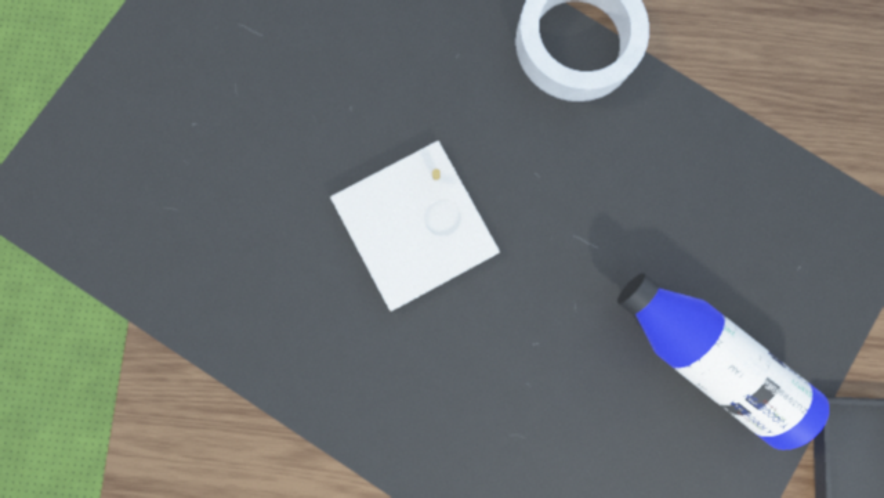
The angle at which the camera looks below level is 84 degrees.
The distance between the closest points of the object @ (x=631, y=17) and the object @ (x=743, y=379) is 150 millimetres.
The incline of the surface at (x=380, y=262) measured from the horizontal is 0 degrees.
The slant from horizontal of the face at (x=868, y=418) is 0 degrees.
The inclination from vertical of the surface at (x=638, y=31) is 88 degrees.
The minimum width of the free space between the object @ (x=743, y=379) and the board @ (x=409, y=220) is 98 millimetres.
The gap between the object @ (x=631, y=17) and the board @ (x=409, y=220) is 97 millimetres.
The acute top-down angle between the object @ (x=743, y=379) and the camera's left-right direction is 39 degrees.
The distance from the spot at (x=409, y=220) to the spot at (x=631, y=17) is 245 millimetres.
